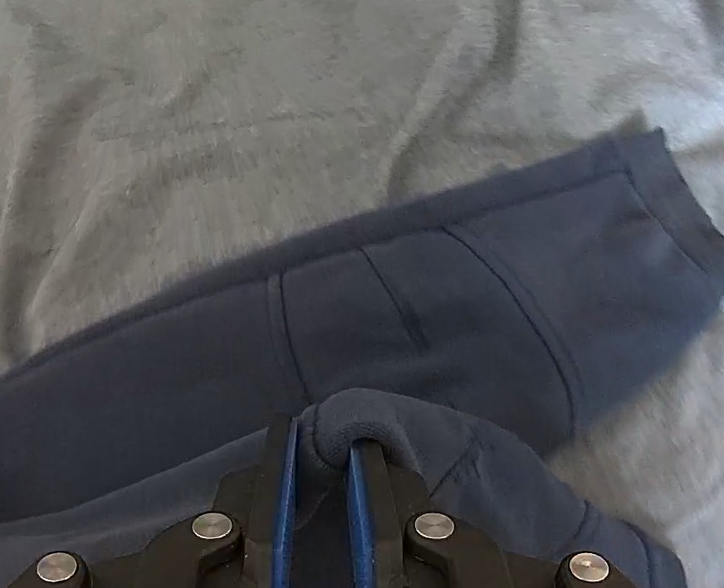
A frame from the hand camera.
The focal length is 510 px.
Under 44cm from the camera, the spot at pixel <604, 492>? Yes
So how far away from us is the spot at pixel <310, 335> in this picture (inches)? Around 7in
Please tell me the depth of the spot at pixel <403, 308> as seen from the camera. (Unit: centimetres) Around 18cm
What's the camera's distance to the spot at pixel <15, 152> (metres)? Around 0.24m
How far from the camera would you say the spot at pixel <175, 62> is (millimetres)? Around 250mm
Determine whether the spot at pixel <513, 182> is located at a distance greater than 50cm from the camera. No
